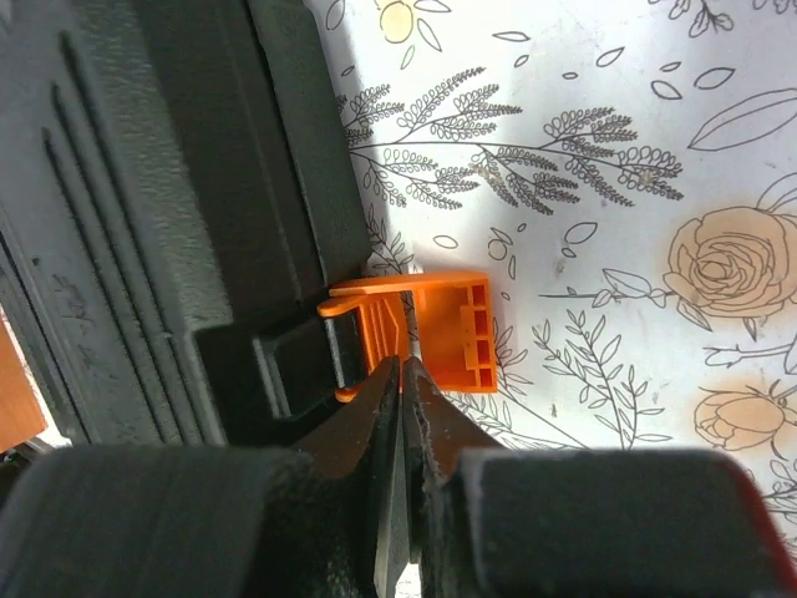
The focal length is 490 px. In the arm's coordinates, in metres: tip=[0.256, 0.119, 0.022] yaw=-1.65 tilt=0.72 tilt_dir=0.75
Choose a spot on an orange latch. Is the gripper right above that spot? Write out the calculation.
Orange latch: at (452, 299)
Where the gripper would land: (422, 348)
Offset right in the image ≈ 0.011 m
Offset up in the image ≈ 0.021 m
Image right, in the arm's axes = (cos(yaw), sin(yaw)) = (cos(-1.65), sin(-1.65)) = (-0.079, -0.997)
Image up, in the arm's axes = (-sin(yaw), cos(yaw)) = (0.997, -0.079)
Move = offset right × image right + offset up × image up = 0.011 × (-0.079, -0.997) + 0.021 × (0.997, -0.079) = (0.020, -0.013) m
Target = tip + move = (0.256, 0.119) + (0.020, -0.013) = (0.276, 0.106) m
Distance to move = √(0.020² + (-0.013)²) = 0.024 m
Lined up (within 0.02 m)? 0.024 ≥ 0.02, so no
